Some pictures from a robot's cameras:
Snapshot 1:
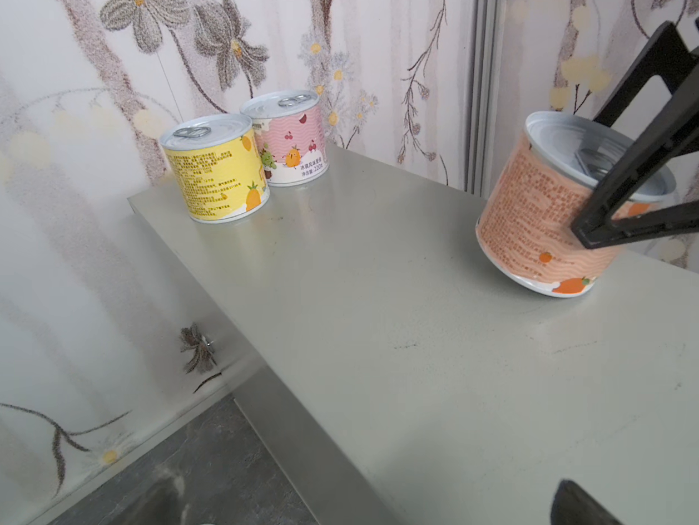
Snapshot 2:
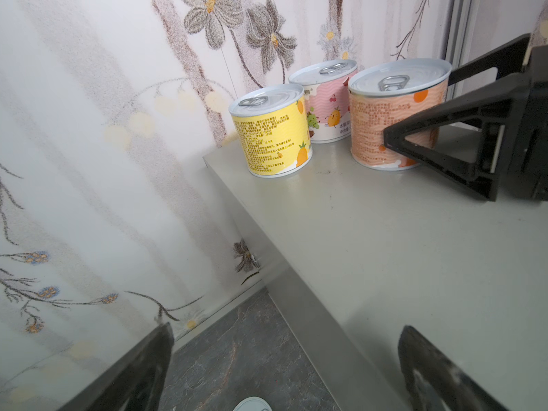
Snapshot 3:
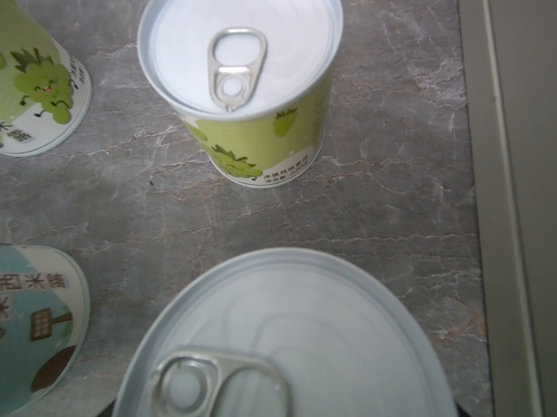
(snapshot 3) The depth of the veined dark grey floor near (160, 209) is 5.4 inches.
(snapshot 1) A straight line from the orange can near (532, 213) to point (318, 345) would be 5.0 inches long.
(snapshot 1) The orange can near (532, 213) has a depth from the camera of 7.1 inches.
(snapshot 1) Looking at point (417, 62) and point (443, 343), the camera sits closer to point (443, 343).
